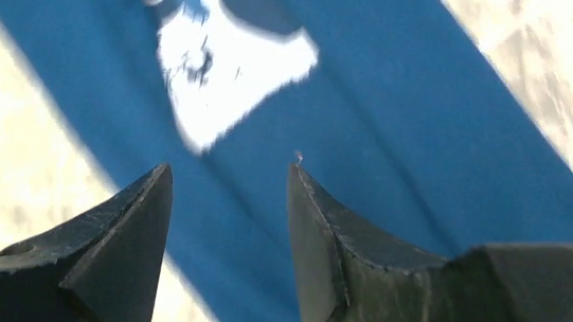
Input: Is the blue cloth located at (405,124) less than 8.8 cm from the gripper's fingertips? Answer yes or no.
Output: No
